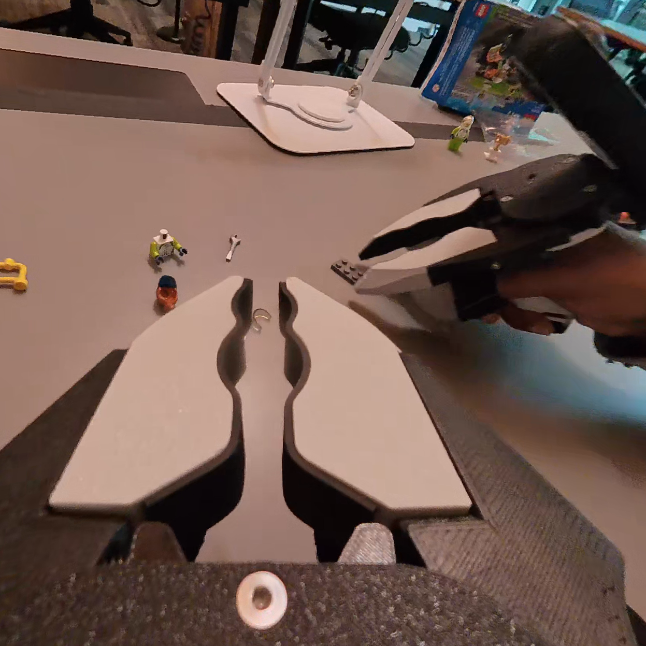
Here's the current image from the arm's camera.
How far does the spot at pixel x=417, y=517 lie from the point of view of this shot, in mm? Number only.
66
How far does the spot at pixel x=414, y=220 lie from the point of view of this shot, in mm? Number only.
309
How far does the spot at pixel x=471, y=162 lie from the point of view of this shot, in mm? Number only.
578
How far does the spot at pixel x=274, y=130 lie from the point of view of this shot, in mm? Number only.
447
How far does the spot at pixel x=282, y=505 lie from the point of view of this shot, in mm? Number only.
193
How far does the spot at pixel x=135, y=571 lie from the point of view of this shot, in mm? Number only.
50
